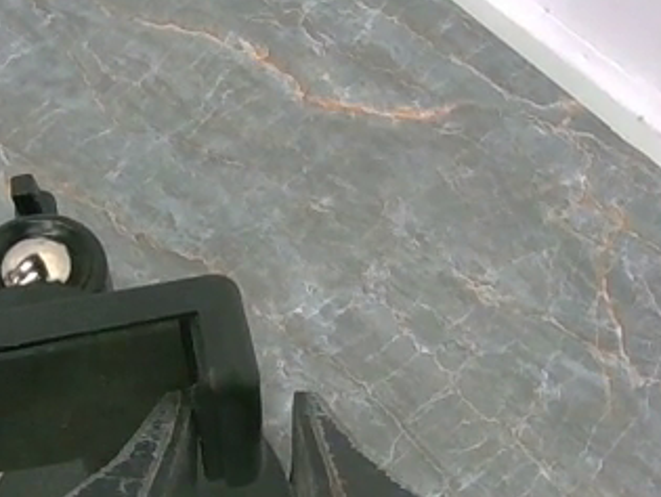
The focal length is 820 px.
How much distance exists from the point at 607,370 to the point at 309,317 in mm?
126

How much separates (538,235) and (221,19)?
0.212 meters

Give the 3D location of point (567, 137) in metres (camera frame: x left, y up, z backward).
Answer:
(-0.117, 0.055, -0.426)

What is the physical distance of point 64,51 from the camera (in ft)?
1.450

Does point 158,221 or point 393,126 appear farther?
point 393,126

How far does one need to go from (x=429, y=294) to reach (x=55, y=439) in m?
0.240

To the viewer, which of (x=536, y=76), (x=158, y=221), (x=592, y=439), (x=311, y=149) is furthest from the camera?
(x=536, y=76)

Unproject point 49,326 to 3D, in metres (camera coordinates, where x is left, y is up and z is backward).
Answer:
(0.047, -0.013, -0.132)

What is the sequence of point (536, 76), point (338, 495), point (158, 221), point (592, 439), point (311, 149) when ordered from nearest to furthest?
point (338, 495) → point (592, 439) → point (158, 221) → point (311, 149) → point (536, 76)

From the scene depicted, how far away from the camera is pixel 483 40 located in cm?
46.4

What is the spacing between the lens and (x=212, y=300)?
0.138 m

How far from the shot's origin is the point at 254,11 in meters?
0.469

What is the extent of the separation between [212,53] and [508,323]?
0.706 feet

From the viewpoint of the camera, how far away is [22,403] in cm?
13.7

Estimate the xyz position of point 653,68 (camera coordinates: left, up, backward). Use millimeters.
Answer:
(-163, 91, -438)

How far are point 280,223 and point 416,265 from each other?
0.215 ft

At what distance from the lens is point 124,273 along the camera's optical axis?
36.2 cm

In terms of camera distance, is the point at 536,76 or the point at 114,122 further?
the point at 536,76

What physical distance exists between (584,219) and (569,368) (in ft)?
0.265

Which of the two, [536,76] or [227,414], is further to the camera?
[536,76]

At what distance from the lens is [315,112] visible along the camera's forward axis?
1.397ft

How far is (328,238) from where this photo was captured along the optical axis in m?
0.380

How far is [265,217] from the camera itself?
1.263 ft
